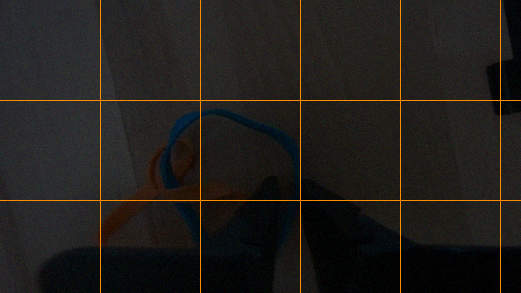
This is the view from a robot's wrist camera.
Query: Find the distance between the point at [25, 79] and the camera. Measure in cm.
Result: 8.7
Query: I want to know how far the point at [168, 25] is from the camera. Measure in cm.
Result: 9.5
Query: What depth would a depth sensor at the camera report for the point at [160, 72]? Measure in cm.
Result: 9.5
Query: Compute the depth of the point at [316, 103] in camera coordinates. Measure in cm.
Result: 10.6
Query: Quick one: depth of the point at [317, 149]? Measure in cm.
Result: 10.7
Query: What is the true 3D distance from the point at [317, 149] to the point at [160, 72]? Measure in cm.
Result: 6.6
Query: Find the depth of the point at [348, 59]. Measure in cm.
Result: 10.8
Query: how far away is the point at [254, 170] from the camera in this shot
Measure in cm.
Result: 10.3
